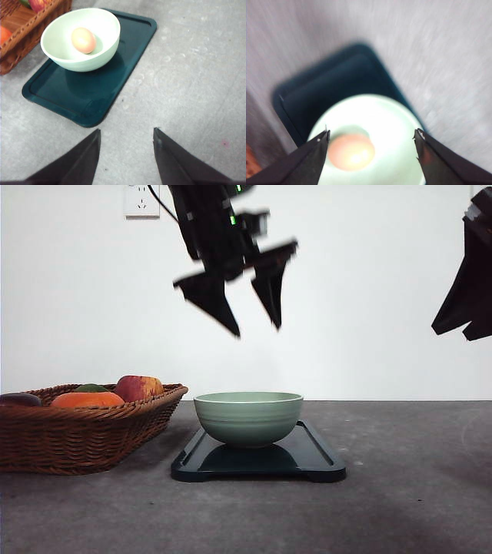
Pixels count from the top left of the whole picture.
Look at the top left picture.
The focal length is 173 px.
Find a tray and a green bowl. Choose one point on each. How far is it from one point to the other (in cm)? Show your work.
Tray: at (89, 96), depth ≈ 29.1 cm
Green bowl: at (86, 63), depth ≈ 26.8 cm
Difference across the image ≈ 5.2 cm
Depth difference = 29.1 − 26.8 = 2.3 cm
Total distance = √(difference across the image² + depth difference²) = √(5.2² + 2.3²) = 5.7 cm
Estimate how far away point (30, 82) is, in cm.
31.6
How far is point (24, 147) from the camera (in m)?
0.258
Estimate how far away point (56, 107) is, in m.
0.282
